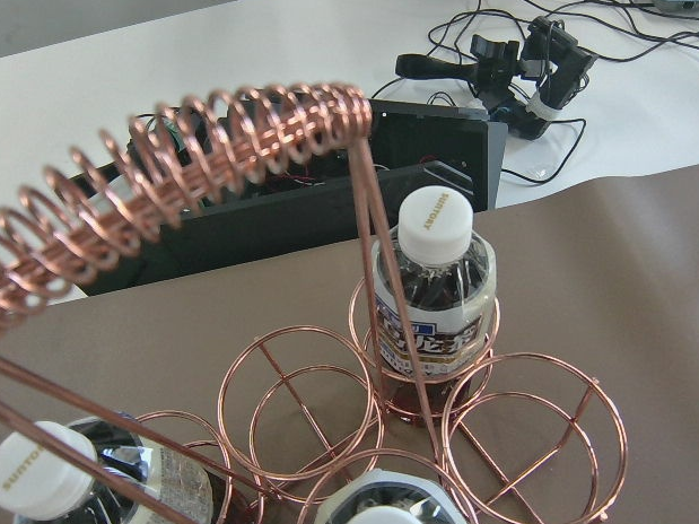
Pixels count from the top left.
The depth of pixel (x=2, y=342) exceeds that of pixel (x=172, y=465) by 25 centimeters.
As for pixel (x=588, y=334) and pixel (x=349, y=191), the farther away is pixel (x=349, y=191).
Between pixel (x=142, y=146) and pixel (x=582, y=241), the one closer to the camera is pixel (x=142, y=146).
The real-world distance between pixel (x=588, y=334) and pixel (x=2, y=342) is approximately 51 centimeters.
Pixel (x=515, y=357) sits 40 centimeters from the camera.
